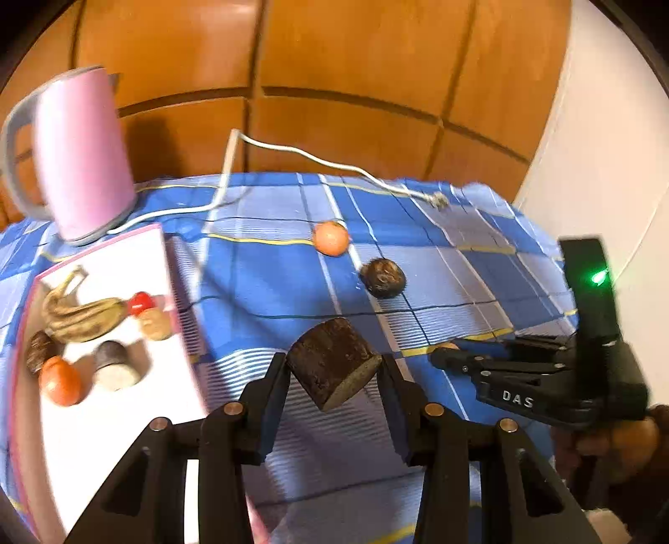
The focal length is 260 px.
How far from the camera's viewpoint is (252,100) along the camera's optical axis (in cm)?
33.5

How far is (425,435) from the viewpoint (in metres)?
0.068

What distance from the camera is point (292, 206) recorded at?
1.132ft

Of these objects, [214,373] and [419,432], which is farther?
[214,373]

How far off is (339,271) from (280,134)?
1.001ft

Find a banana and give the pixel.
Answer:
(83, 320)

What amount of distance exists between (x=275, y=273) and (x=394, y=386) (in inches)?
7.21

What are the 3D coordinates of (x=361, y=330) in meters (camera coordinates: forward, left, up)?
(0.220, -0.025, -0.034)

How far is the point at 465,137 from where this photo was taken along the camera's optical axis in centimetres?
45.3

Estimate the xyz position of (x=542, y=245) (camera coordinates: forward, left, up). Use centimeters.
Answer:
(47.8, -52.8, 11.6)

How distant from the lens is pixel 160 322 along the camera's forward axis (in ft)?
0.517

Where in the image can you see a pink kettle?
[79,155]

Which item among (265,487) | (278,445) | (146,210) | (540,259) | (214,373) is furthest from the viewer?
(540,259)

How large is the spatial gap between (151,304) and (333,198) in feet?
0.969

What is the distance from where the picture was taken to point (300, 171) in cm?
45.0

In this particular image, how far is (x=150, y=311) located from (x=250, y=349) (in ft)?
0.279

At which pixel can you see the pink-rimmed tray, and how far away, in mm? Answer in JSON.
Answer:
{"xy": [125, 410], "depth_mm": 122}

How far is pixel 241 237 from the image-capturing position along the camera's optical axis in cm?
27.5

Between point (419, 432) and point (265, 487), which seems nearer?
point (419, 432)

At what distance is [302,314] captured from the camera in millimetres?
219

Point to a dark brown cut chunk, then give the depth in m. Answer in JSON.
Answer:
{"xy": [334, 362], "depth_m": 0.104}
